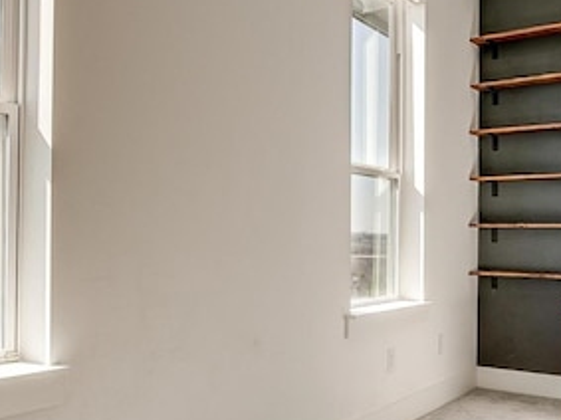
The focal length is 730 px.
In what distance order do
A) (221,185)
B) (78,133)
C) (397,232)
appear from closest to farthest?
1. (78,133)
2. (221,185)
3. (397,232)

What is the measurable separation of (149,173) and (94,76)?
36 centimetres

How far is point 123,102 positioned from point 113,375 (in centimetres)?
81

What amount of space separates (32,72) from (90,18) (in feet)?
0.77

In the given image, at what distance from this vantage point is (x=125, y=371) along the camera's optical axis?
217 cm

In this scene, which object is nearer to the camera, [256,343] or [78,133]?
[78,133]

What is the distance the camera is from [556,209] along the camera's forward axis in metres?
4.73

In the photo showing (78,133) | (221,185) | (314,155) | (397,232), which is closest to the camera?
(78,133)

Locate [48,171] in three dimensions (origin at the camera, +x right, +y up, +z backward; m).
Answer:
(-0.63, 0.10, -1.93)

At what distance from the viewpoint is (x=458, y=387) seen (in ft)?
15.2

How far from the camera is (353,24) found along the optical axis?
12.2ft

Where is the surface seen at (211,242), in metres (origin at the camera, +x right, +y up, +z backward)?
(-0.24, -0.11, -2.54)

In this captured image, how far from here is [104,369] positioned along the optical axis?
2.09m

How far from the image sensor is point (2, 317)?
1938 millimetres

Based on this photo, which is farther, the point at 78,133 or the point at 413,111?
the point at 413,111

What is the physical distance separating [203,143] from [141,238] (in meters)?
0.45

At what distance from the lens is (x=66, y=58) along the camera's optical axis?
198 centimetres

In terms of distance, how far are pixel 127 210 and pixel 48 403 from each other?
0.61 m

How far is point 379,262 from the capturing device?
4.03 m

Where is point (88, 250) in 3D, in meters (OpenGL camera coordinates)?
(-0.55, -0.12, -2.04)

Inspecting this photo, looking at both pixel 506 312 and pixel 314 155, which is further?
pixel 506 312

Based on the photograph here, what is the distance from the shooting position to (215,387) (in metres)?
2.55

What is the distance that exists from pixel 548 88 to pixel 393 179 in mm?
1331
